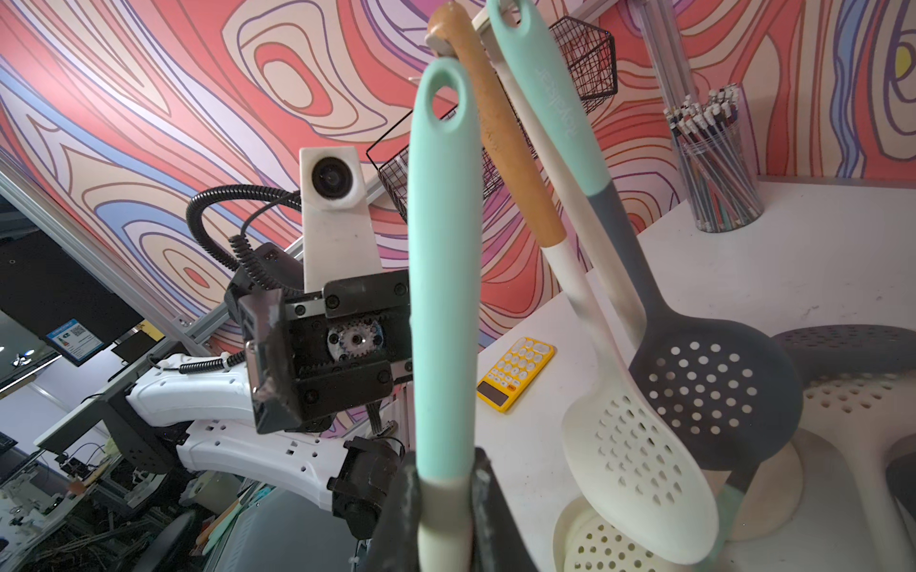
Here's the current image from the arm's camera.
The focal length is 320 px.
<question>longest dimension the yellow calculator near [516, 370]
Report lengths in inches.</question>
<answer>5.4</answer>
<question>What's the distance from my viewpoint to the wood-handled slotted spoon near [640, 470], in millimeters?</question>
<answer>240</answer>
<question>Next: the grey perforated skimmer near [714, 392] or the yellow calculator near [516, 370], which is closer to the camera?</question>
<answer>grey perforated skimmer</answer>
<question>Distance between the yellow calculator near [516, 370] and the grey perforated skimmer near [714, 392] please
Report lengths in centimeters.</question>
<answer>32.5</answer>
